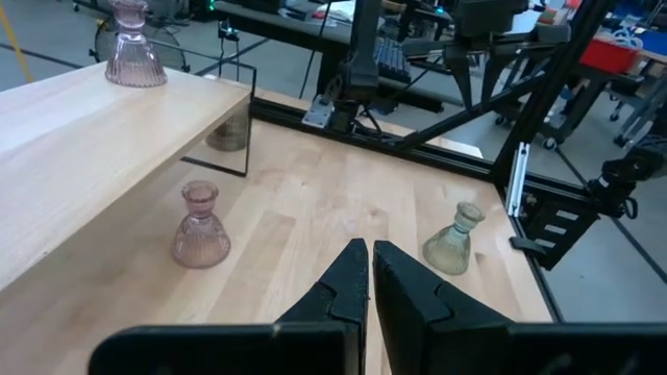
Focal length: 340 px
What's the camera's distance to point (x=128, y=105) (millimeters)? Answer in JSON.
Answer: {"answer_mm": 371}
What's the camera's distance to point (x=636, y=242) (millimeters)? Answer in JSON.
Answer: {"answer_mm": 2399}
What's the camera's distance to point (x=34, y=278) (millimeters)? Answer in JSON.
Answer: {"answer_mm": 198}
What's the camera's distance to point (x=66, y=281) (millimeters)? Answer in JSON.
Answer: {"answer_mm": 344}
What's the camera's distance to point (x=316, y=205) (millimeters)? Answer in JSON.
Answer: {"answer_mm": 537}
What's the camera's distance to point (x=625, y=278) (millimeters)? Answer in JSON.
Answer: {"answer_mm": 2055}
